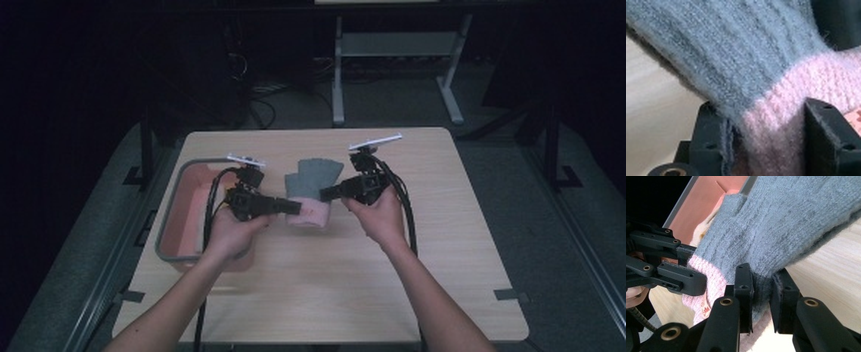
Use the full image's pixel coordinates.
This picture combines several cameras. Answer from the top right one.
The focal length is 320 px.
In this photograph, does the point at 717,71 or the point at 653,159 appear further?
the point at 653,159

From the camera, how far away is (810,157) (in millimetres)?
89

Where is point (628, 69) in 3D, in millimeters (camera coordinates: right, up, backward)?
(-90, 14, -248)

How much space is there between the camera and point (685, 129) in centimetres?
25.0

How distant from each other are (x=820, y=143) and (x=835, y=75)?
0.037 meters

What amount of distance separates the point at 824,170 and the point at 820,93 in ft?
0.103

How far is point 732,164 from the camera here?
0.294ft

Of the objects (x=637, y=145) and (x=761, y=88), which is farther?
(x=637, y=145)

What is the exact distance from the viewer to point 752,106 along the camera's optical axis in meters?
0.087

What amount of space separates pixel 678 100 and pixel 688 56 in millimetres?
180

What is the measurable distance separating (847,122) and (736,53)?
0.114ft

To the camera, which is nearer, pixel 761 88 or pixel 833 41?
pixel 761 88

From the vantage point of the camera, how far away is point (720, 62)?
86mm

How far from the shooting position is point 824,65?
0.377 feet

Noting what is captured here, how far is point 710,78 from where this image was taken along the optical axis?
0.085 m

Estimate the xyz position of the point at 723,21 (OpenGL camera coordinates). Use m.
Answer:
(-0.006, 0.019, -0.091)

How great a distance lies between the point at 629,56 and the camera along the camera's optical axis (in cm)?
25.4
